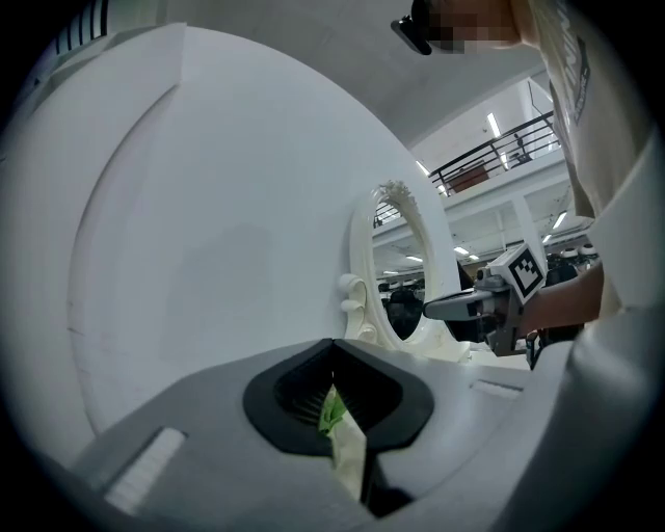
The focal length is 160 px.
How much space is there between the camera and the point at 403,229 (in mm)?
751

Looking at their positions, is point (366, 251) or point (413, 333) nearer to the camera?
point (366, 251)

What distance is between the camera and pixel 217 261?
293 mm

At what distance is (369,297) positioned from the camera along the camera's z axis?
41.4cm

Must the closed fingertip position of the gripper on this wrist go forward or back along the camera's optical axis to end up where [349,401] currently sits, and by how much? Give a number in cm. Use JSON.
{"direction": "back", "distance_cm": 2.7}

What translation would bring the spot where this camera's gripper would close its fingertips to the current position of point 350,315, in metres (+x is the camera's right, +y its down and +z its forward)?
(0.038, 0.081, 0.286)

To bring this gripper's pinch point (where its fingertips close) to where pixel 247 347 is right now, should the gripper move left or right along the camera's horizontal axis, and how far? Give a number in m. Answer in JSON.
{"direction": "left", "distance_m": 0.191}

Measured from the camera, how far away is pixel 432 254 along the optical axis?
0.753 m

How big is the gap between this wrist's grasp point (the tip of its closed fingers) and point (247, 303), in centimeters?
28.0

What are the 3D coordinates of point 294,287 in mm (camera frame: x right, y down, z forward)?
(-95, 57, 376)

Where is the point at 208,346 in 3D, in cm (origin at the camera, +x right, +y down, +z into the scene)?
(-25.3, 16.8, 24.7)

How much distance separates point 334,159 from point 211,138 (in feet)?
1.430

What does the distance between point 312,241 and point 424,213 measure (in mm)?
861

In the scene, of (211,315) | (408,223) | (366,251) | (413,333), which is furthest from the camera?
(408,223)

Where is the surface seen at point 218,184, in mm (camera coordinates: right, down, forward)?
(-287, -201, 317)

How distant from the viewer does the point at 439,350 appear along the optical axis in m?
0.615

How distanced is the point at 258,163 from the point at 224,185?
12.3 centimetres

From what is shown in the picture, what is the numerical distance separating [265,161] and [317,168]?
18.0cm

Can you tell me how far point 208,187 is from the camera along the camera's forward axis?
0.301 m

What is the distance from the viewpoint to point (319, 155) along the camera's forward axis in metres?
0.517

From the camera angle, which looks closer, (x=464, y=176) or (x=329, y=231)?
(x=329, y=231)

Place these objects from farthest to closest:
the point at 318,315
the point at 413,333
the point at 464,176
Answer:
the point at 464,176, the point at 413,333, the point at 318,315

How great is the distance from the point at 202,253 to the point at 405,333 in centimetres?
73.0

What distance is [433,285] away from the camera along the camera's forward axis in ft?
2.372

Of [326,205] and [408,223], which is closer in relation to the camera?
[326,205]

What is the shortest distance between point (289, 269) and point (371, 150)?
0.817m

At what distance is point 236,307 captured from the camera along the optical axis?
11.65 inches
